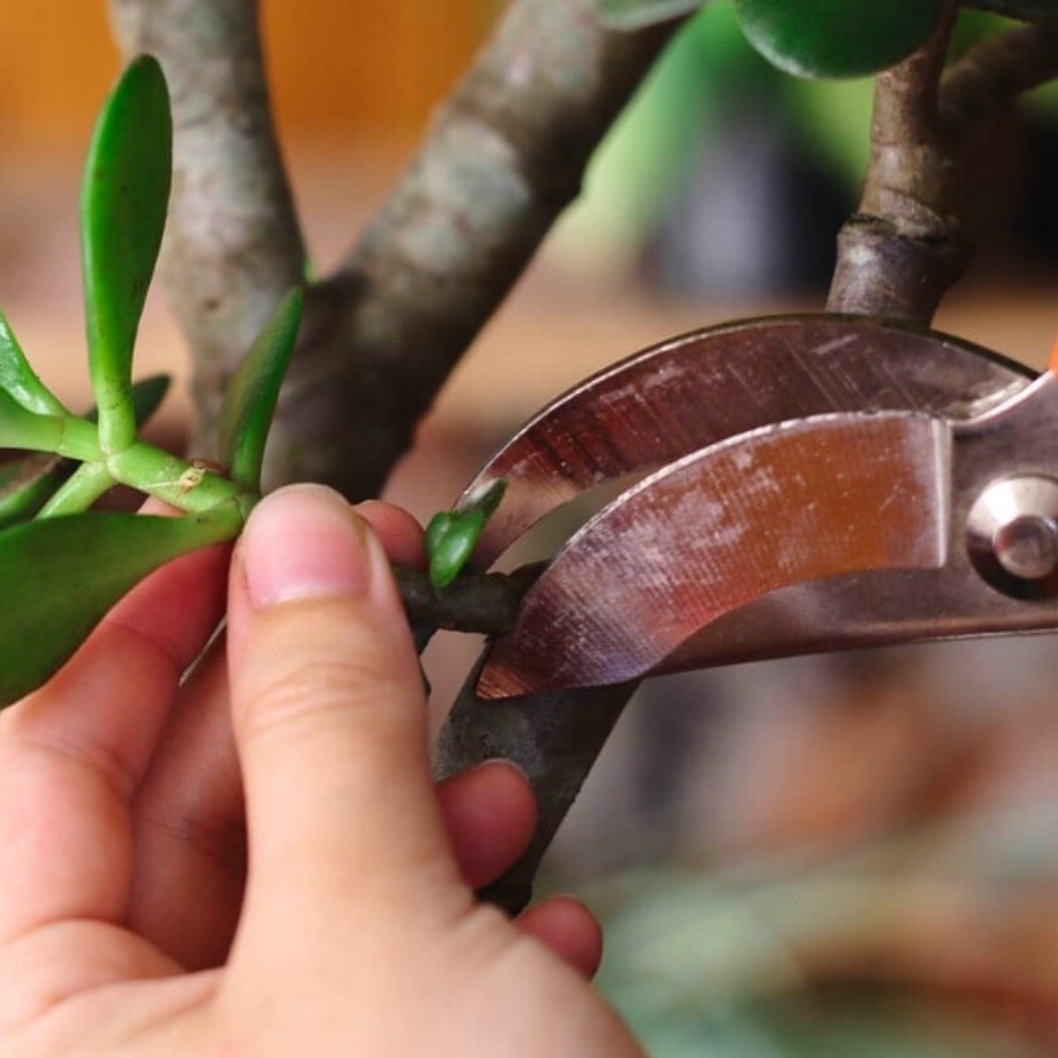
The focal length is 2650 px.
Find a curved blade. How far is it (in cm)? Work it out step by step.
Location: (730, 402)
Edge pixels: (463, 494), (1023, 368)
Apparent size = sqrt((1023 - 463)^2 + (494 - 368)^2) = 574 px
True size: about 5.7 cm
Distance from the camera = focal length * true size / apparent size = 2650 * 5.7 / 574 = 26.3 cm
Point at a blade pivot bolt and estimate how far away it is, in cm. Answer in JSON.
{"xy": [1028, 535], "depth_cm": 26.0}
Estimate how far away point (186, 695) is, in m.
0.283
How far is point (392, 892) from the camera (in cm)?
23.5
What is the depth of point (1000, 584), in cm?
26.4
